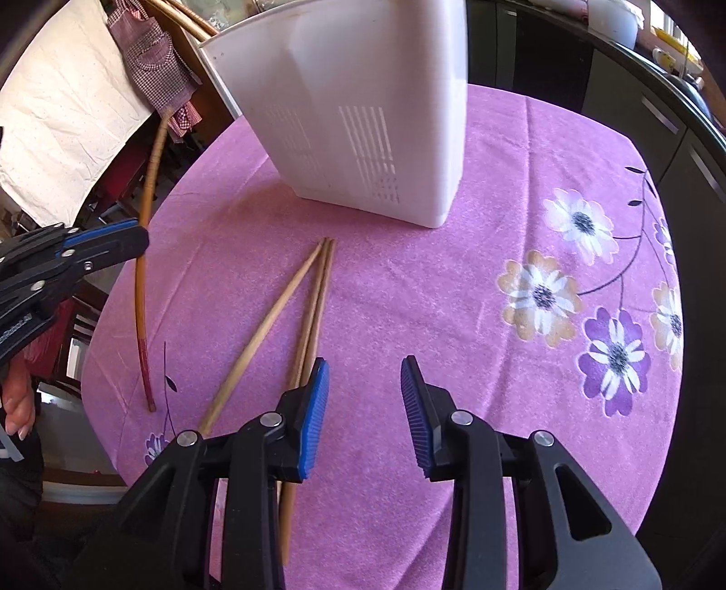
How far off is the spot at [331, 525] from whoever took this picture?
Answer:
125 millimetres
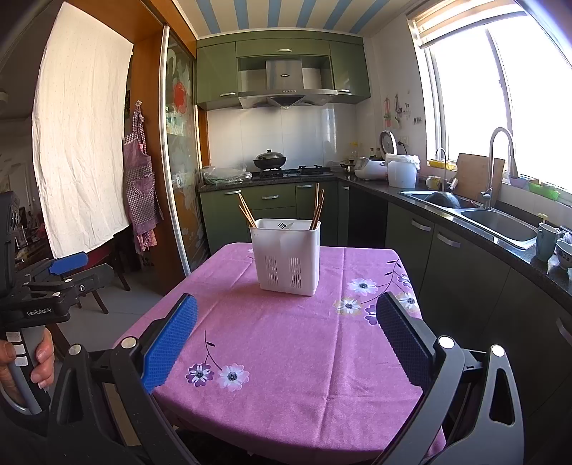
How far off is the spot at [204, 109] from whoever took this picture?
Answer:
1990 millimetres
